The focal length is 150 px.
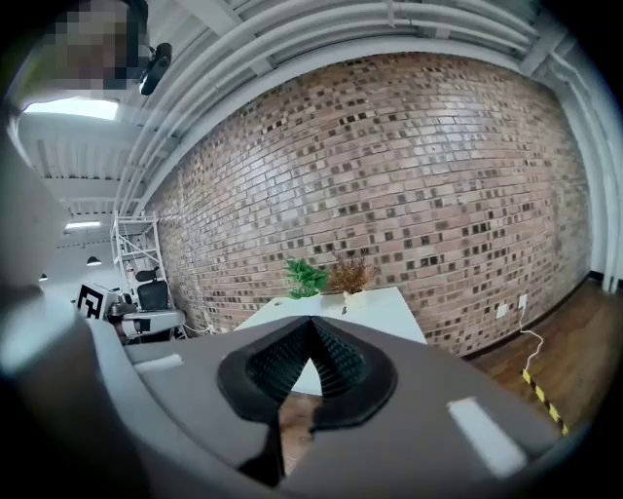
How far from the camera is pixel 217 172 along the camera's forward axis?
3.403 ft

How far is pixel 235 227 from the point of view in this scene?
1.026 meters

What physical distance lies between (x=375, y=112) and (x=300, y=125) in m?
0.465

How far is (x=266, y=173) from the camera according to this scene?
900 millimetres

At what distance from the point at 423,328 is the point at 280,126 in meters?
1.593

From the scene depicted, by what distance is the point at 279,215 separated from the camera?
0.902m

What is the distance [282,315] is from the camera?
71.8 centimetres

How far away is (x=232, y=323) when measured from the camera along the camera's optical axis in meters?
1.178

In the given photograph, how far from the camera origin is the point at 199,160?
1110mm

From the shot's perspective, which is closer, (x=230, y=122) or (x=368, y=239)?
(x=368, y=239)

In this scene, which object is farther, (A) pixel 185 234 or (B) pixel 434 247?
(A) pixel 185 234

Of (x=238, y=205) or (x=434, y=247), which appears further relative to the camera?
(x=238, y=205)

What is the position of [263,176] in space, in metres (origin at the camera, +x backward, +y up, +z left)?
(-0.909, 0.451, 0.330)

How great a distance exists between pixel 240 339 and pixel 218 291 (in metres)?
1.442

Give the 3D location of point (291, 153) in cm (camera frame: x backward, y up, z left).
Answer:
(-83.2, 56.7, 13.2)

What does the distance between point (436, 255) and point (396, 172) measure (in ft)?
1.607

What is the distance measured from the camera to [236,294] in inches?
43.58
